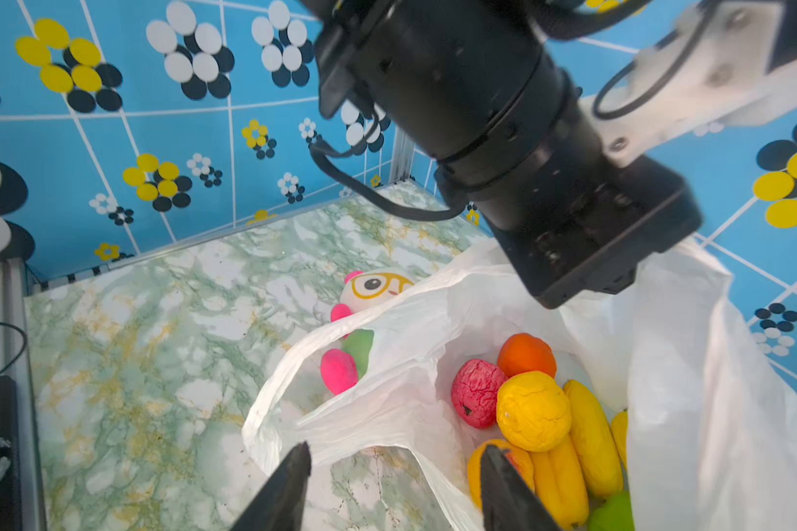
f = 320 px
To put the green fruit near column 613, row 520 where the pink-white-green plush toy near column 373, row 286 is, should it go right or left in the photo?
left

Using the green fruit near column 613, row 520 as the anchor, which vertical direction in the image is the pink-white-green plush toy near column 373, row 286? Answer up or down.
up

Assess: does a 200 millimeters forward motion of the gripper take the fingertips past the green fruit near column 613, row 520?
yes

